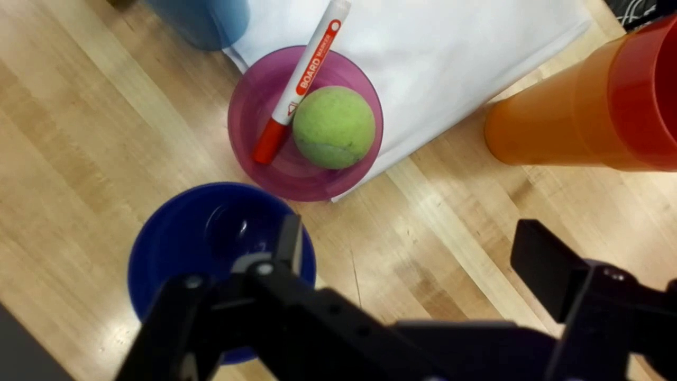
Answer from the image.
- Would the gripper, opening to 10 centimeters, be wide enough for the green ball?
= yep
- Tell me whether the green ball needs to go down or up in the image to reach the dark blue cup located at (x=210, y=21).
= up
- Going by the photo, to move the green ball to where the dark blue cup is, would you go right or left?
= left
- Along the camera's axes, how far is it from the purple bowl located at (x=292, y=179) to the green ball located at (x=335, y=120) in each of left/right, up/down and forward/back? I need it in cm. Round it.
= right 3, then up 4, then back 3
